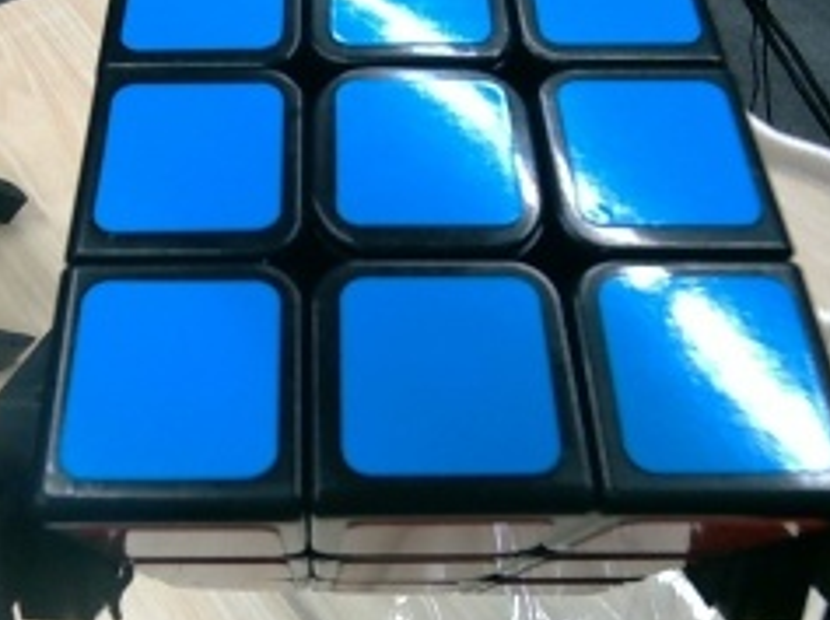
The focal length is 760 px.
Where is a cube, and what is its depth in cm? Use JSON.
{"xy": [418, 225], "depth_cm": 7.2}
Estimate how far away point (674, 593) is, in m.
0.305
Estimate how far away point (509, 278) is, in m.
0.069
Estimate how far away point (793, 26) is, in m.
1.532
